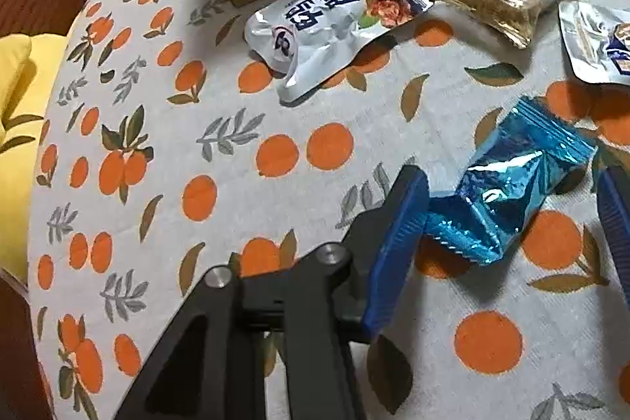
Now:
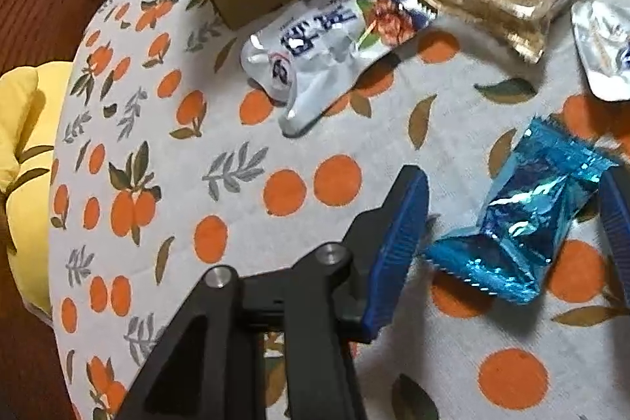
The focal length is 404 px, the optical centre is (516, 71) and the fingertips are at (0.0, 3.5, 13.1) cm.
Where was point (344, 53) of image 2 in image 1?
[345, 31]
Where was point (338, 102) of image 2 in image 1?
[335, 76]
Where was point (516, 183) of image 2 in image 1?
[495, 154]
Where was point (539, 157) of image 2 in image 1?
[520, 134]
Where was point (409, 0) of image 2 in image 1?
out of view
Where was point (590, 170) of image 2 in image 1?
[568, 150]
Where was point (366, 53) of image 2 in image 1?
[366, 32]
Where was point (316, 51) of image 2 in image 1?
[319, 26]
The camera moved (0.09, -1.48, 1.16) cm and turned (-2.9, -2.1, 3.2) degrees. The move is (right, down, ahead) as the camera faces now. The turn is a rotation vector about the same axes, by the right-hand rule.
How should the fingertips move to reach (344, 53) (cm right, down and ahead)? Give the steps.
In image 1: (345, 31)
Lens distortion: small
Corrected for the turn = (345, 31) rotated by (2.9, 2.1, -3.2) degrees = (359, 20)
Shift in y = 20 - 53 = -33 px
Pixels from centre = 20 - 71 = -51 px
Depth = (focal length * move down - pixels from centre * move ahead) / shift = (404 * (-1.48) - (-51) * 1.16) / (-33) = (-597.92 - (-59.16)) / (-33) = -538.76 / (-33) = 16.3 cm
Right of the camera ≈ -7.4 cm
Down from the camera ≈ -0.8 cm
Offset = (right, down, depth) - fingertips = (-7.4, -0.8, 16.3) - (0.0, 3.5, 13.1) = (-7.4, -4.3, 3.2) cm
Between the fingers? no
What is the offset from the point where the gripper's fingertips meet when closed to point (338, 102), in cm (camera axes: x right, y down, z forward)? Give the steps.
In image 1: (335, 76)
Lens distortion: noticeable, but triangulation still works here
Corrected for the turn = (335, 76) rotated by (2.9, 2.1, -3.2) degrees = (352, 65)
Shift in y = 65 - 102 = -37 px
Pixels from centre = 65 - 71 = -6 px
Depth = (focal length * move down - pixels from centre * move ahead) / shift = (404 * (-1.48) - (-6) * 1.16) / (-37) = (-597.92 - (-6.96)) / (-37) = -590.96 / (-37) = 16.0 cm
Right of the camera ≈ -7.6 cm
Down from the camera ≈ 1.3 cm
Offset = (right, down, depth) - fingertips = (-7.6, 1.3, 16.0) - (0.0, 3.5, 13.1) = (-7.6, -2.2, 2.9) cm
Between the fingers? no
